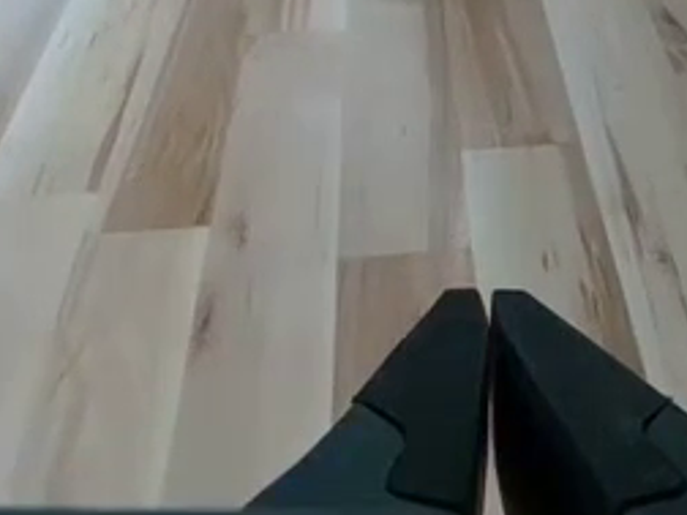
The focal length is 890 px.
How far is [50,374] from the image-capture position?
0.27 meters

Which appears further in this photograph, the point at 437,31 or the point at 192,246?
the point at 437,31

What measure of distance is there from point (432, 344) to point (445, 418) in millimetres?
17

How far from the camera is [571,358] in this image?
3.31 inches

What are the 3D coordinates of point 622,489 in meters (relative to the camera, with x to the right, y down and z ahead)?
(0.019, 0.016, 0.061)

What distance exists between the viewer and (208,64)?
1.219 feet

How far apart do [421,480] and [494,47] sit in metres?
0.32

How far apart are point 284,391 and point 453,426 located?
0.605 ft

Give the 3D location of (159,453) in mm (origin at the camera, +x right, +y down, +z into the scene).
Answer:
(-48, 51, 243)

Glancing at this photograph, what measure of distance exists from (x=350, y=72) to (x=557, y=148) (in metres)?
0.09

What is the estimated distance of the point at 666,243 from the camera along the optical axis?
10.75 inches

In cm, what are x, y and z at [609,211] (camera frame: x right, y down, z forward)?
(8.8, -1.5, 28.5)

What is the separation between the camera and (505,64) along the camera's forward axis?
1.145 ft

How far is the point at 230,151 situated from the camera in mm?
329

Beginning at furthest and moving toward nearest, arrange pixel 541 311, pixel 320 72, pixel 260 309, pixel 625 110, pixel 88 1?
1. pixel 88 1
2. pixel 320 72
3. pixel 625 110
4. pixel 260 309
5. pixel 541 311

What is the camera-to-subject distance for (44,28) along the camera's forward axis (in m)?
0.40

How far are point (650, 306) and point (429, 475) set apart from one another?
0.693 feet

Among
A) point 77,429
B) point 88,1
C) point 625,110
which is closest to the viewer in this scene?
point 77,429

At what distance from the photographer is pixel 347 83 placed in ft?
1.15

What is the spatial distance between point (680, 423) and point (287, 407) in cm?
18.5

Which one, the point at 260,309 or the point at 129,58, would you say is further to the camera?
the point at 129,58

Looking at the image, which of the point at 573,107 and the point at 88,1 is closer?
the point at 573,107

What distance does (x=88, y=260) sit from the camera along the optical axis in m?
0.30
